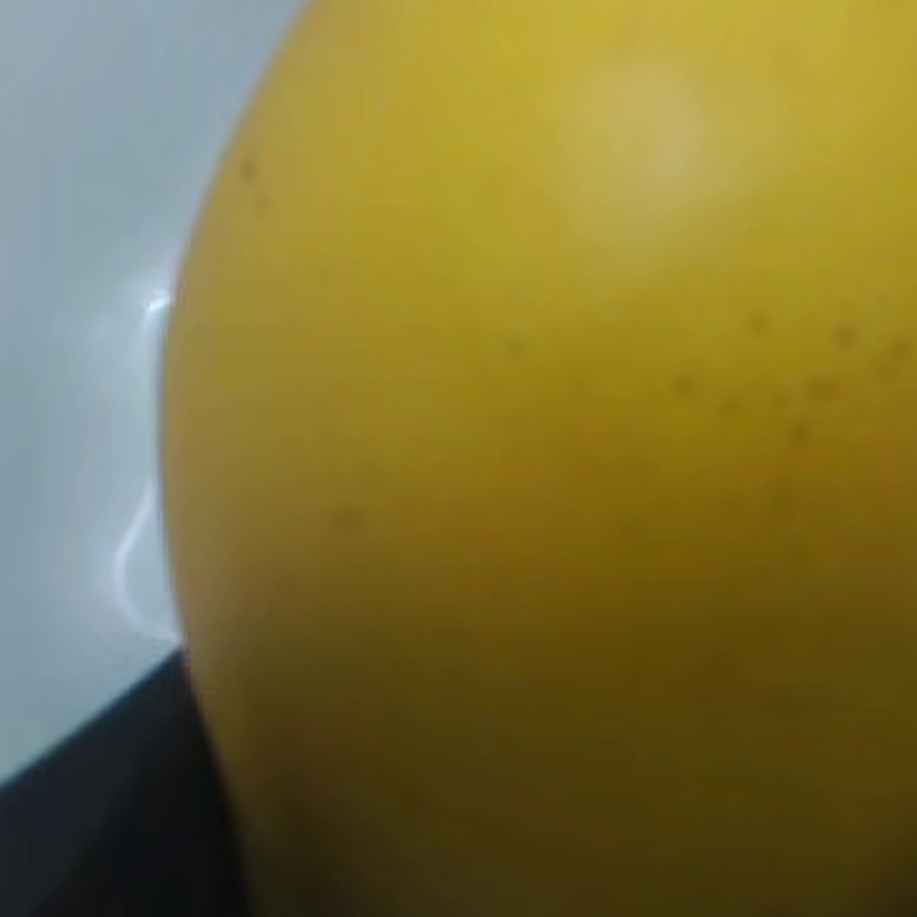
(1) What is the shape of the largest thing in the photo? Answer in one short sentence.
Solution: It is rounded, with a smoothly curved outline.
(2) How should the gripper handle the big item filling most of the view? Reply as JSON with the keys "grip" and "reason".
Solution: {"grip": "gentle, with even pressure", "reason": "it looks like a fruit that could bruise"}
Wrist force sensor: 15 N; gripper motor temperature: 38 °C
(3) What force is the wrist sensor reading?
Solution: 15 N
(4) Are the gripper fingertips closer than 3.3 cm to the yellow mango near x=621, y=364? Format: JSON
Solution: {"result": false}
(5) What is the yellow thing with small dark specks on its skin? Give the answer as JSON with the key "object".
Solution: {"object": "a fruit, probably a mango"}
